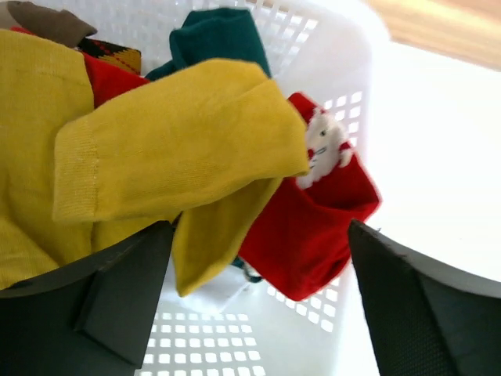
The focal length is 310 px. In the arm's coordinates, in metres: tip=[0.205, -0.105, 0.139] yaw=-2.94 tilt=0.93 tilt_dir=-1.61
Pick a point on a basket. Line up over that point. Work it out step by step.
Basket: at (321, 47)
Spot straight below the gripper: (256, 227)
Offset right in the picture ≈ 0.061 m
Offset up in the picture ≈ 0.118 m
Picture right, in the arm's axes = (cos(yaw), sin(yaw)) = (cos(-2.94), sin(-2.94)) = (-0.980, -0.200)
Picture up, in the arm's axes = (-sin(yaw), cos(yaw)) = (0.200, -0.980)
Move = offset right × picture right + offset up × picture up = 0.061 × (-0.980, -0.200) + 0.118 × (0.200, -0.980) = (-0.036, -0.128) m
Goal = tip + move = (0.205, -0.105) + (-0.036, -0.128) = (0.169, -0.233) m
Distance to move = √((-0.036)² + (-0.128)²) = 0.133 m
Already lined up (within 0.02 m)? 0.133 ≥ 0.02, so no
